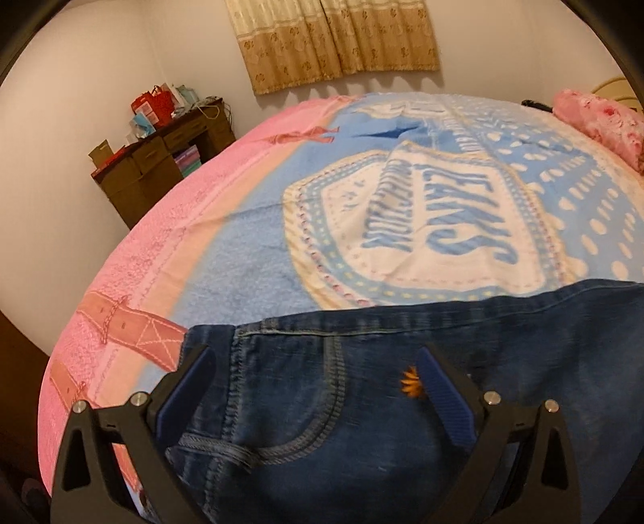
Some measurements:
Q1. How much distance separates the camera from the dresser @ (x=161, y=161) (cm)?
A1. 127.6 centimeters

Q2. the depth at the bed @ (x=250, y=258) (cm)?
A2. 24.6 centimeters

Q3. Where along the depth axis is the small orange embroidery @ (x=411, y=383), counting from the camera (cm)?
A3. 13.6 centimeters

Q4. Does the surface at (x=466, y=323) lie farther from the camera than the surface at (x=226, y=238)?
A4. No

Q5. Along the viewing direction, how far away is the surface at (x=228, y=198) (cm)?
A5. 32.6 centimeters

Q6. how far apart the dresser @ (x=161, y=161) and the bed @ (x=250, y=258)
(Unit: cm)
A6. 157.3 centimeters

